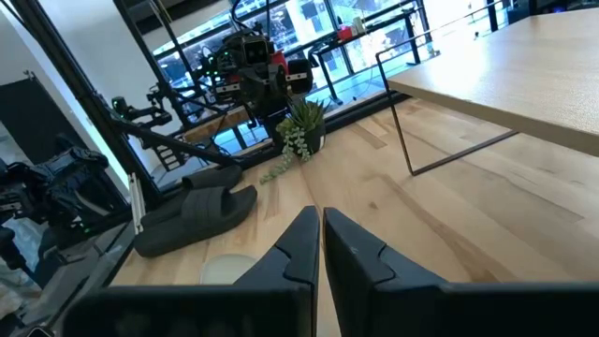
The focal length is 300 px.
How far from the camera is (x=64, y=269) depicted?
65.5 cm

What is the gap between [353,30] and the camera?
340.2 centimetres

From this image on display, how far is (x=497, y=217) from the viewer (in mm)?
319

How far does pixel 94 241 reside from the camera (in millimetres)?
739

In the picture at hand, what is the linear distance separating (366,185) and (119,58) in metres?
3.36

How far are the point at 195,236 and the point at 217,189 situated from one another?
90 mm

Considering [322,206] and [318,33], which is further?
[318,33]

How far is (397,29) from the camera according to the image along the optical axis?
3.37m

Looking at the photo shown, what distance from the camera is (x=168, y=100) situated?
87.75 inches

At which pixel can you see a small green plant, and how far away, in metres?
(299, 126), 0.644 metres

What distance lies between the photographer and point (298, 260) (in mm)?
66

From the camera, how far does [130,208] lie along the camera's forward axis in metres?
0.79

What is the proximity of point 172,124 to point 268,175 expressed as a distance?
1.45m

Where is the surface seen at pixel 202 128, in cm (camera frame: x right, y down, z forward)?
(-54.4, -23.1, 172.5)

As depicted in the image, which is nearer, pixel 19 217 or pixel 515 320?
pixel 515 320

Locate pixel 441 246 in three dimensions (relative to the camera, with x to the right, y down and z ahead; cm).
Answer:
(14.6, 7.9, 30.8)

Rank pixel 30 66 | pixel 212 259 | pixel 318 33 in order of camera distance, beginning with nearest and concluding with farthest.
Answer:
1. pixel 212 259
2. pixel 30 66
3. pixel 318 33

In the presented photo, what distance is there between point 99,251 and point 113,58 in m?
3.00
